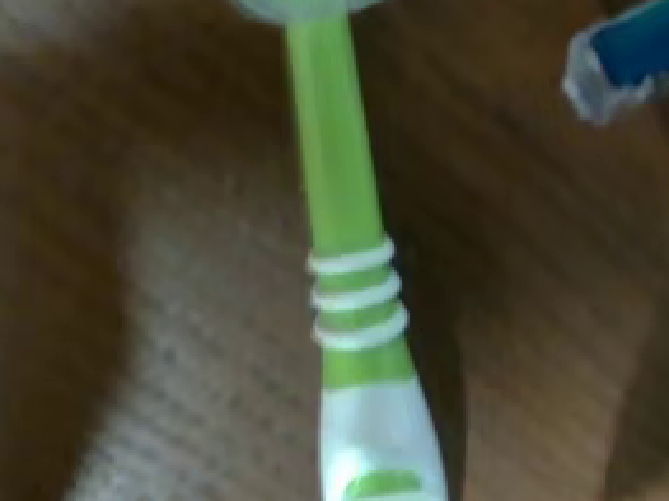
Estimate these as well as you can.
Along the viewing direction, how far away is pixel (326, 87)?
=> It's about 7.8 centimeters away.
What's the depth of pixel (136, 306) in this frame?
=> I'd estimate 8.7 centimeters.
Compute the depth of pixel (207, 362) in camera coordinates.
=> That's 9.1 centimeters.
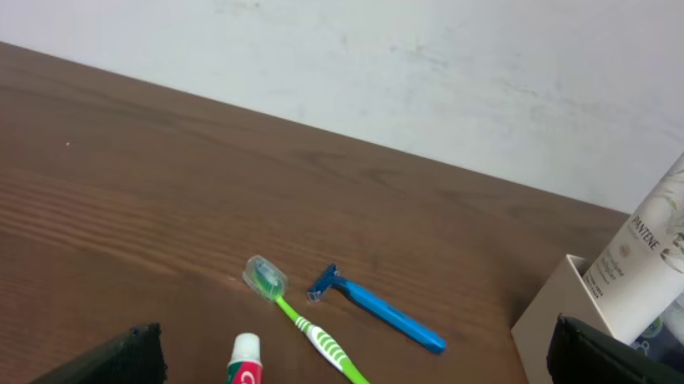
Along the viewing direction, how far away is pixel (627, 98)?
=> It's about 56.2 centimeters away.
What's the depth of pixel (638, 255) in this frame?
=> I'd estimate 25.9 centimeters.
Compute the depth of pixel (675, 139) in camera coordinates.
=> That's 58.8 centimeters.
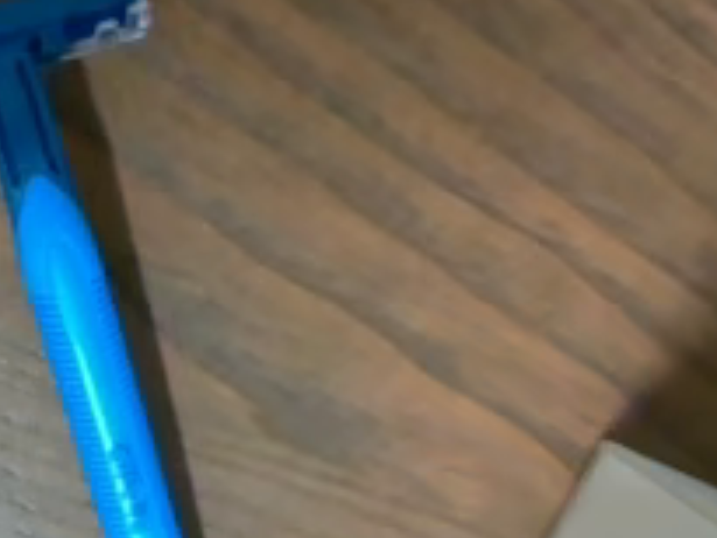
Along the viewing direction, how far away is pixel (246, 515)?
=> It's about 18.3 centimeters away.
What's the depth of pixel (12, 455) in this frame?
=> I'd estimate 16.6 centimeters.
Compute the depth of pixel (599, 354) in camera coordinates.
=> That's 20.0 centimeters.
